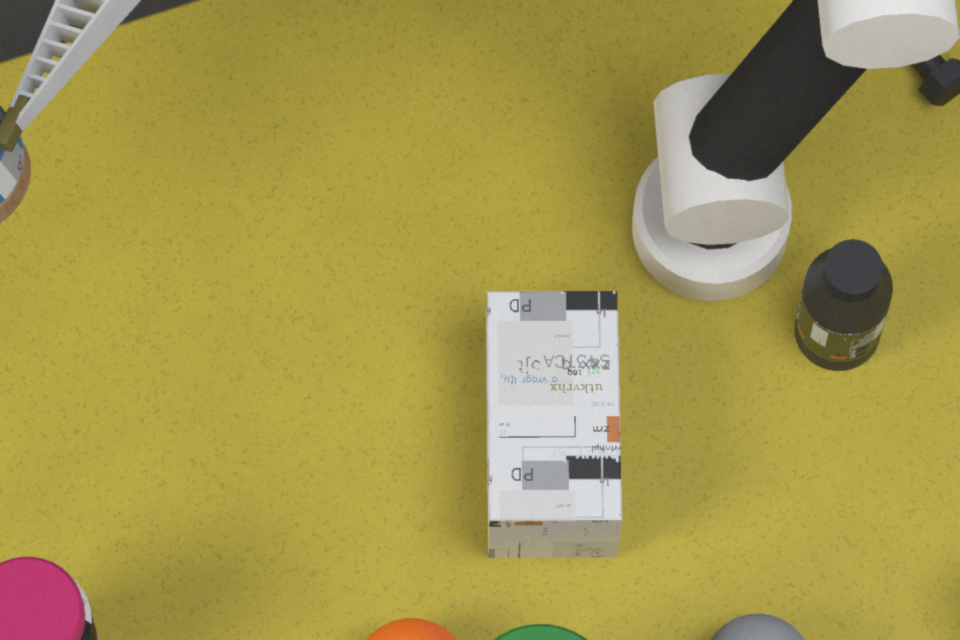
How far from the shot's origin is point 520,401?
2230 millimetres

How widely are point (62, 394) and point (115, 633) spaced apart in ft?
0.442

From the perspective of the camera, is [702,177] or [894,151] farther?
[894,151]

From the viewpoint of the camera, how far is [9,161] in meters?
2.130

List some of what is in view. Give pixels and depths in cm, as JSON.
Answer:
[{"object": "box", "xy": [553, 424], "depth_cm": 222.6}]

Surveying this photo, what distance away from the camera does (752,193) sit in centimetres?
220.2

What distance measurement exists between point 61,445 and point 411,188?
0.235 m

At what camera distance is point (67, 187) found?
2341 mm

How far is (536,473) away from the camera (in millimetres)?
2217

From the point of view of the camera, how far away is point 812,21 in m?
2.057

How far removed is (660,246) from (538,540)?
174mm

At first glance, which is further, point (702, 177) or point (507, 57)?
point (507, 57)

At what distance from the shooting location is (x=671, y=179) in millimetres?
2219

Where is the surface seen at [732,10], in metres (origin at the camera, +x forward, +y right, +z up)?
(2.379, 0.138, 0.169)

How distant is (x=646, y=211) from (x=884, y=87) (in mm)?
162

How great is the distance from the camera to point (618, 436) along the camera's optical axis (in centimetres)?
222.4

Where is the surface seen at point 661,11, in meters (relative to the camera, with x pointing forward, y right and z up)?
(2.379, 0.099, 0.169)
